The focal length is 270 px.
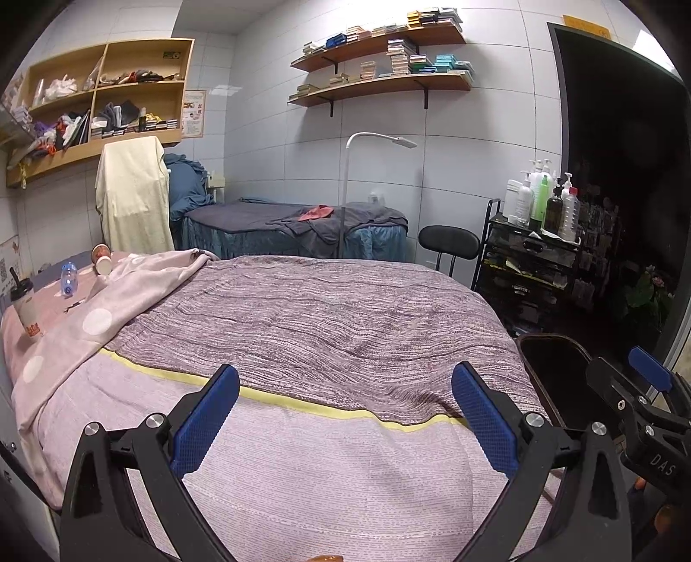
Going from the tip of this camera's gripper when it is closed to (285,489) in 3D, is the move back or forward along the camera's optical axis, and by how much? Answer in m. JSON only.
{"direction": "forward", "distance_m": 0.021}

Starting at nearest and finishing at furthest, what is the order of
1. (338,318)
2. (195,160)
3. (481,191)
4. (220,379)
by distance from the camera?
1. (220,379)
2. (338,318)
3. (481,191)
4. (195,160)

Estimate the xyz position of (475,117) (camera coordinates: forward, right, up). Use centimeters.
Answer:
(99.9, 63.8, 85.5)

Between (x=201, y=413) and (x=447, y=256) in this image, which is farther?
(x=447, y=256)

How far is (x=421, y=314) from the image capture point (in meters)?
0.419

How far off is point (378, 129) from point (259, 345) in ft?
4.858

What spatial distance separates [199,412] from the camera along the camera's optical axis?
7.2 centimetres

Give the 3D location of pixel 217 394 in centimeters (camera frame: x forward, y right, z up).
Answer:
(8.7, -4.9, -4.0)

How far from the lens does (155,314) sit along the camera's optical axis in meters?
0.404

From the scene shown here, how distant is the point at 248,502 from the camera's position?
138mm

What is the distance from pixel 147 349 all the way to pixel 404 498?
385mm

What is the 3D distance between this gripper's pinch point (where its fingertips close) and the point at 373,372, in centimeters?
24.7

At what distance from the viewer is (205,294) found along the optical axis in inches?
19.77

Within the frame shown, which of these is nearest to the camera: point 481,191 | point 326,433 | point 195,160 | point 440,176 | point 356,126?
point 326,433

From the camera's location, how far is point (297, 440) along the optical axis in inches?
7.77

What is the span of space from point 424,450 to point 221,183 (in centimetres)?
302.7

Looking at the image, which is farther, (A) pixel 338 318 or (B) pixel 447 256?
(B) pixel 447 256

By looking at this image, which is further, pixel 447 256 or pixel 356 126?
pixel 356 126

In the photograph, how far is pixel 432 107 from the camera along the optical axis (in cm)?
111.7

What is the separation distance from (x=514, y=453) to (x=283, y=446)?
0.189 meters

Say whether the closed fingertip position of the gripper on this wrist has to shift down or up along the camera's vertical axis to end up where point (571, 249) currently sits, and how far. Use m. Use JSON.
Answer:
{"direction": "up", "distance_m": 0.160}

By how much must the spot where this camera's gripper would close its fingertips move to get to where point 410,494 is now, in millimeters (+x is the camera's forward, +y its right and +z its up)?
(11, 45, -108)

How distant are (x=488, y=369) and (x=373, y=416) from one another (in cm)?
16.1

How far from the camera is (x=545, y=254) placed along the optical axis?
650 mm

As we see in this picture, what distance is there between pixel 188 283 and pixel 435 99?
1416mm

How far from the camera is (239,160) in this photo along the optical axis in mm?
2348

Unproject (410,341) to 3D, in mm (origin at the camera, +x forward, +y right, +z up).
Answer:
(381, 94, -76)
